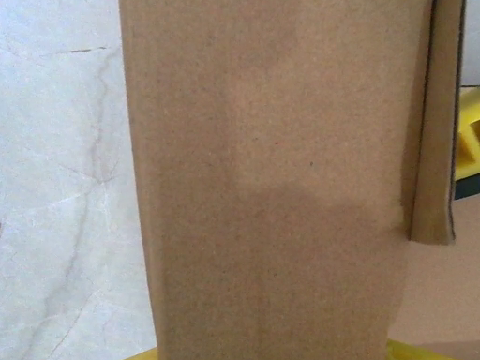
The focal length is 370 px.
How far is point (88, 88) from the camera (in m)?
0.192
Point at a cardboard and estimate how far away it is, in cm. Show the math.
Location: (285, 125)
Edge pixels: (141, 216), (450, 216)
Size in the image = 450 - 141 = 309 px
Physical size ≈ 5.0 cm
Depth = focal length × physical size / size in the image = 370 × 5.0 / 309 = 6.0 cm
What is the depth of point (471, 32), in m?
0.215
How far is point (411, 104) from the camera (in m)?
0.062
